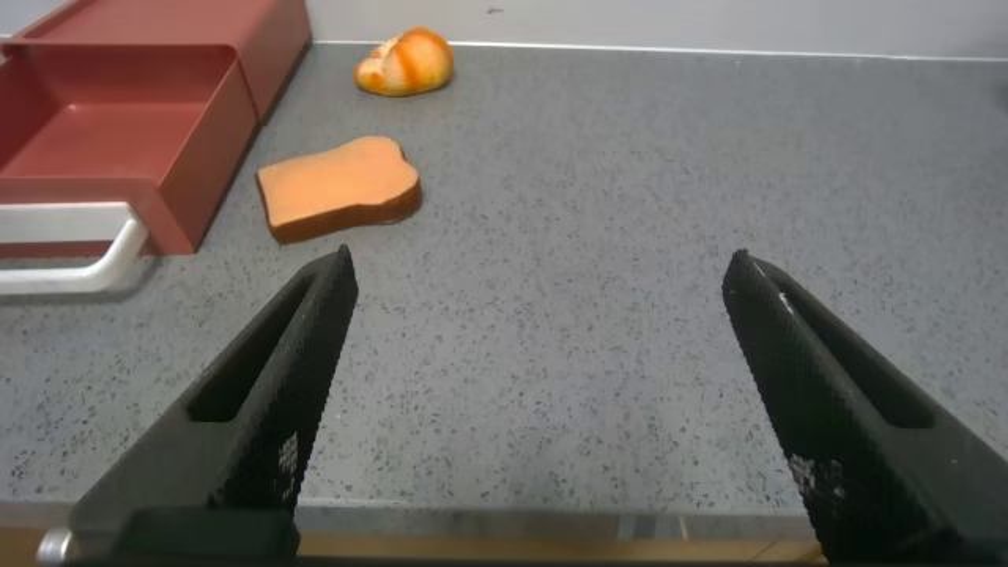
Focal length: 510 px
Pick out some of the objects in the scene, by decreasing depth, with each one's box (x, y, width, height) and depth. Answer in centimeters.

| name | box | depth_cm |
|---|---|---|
| orange bread roll | [354, 27, 100, 69] | 50.8 |
| red drawer box | [0, 46, 257, 208] | 46.5 |
| bread slice | [257, 137, 165, 107] | 39.0 |

